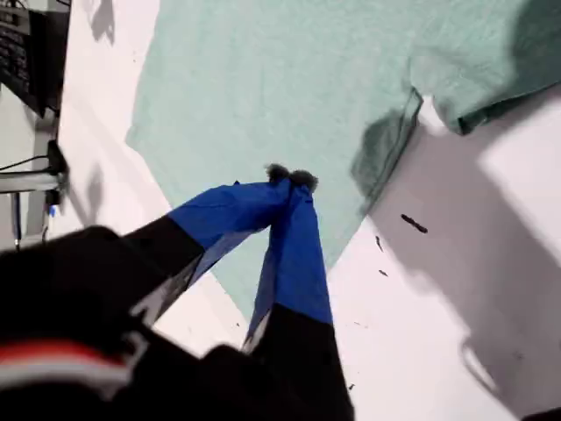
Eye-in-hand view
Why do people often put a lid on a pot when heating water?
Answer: A lid keeps the heat in, so the water boils sooner.
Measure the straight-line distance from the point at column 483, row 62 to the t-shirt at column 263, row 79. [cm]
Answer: 13.5 cm.
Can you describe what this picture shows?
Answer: A gripper with blue-covered fingers is held over a pale green piece of cloth lying on a white surface, with some dark equipment at the left edge.
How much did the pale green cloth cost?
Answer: The photo can't tell me that.
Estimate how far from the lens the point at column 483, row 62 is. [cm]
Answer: 17.9 cm.
